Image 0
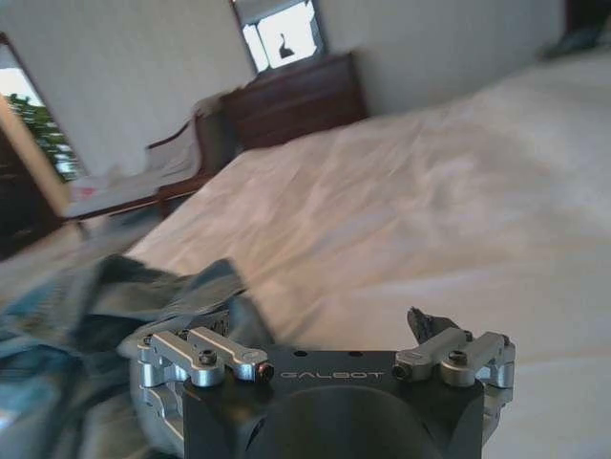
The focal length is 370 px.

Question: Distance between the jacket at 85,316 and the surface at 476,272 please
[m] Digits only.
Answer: 0.50

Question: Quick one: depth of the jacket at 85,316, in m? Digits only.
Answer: 0.43

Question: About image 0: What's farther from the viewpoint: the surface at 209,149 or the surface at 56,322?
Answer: surface at 209,149

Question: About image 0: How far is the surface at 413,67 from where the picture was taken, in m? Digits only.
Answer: 3.27

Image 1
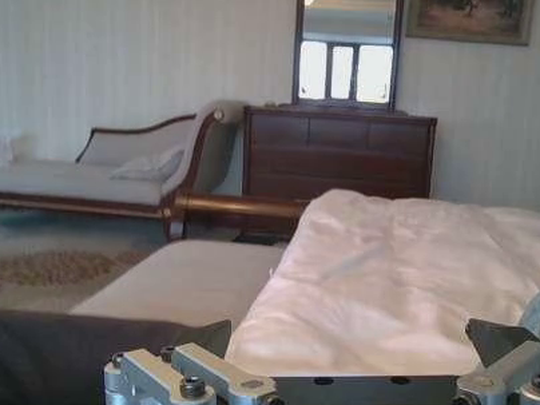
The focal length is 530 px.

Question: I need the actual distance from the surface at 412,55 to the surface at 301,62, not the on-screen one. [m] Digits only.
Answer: 0.76

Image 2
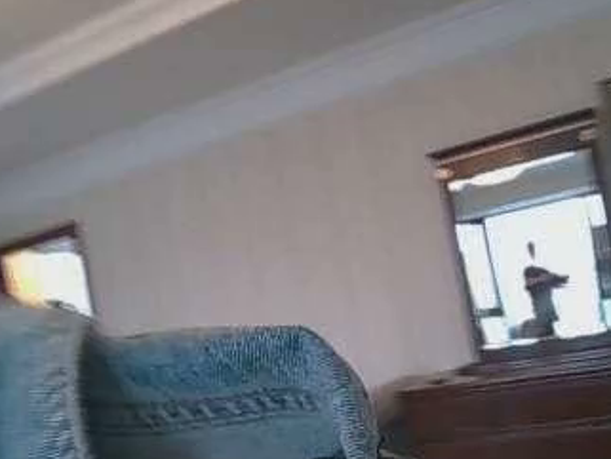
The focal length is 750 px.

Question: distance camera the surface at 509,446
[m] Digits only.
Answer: 2.91

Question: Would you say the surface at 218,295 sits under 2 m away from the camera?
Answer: no

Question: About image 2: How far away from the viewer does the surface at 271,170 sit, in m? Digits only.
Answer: 4.02

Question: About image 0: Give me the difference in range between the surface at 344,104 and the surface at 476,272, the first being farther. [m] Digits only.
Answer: 2.52

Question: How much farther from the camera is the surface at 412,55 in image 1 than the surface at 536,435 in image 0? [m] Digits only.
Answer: 3.21

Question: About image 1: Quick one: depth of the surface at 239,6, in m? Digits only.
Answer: 3.64

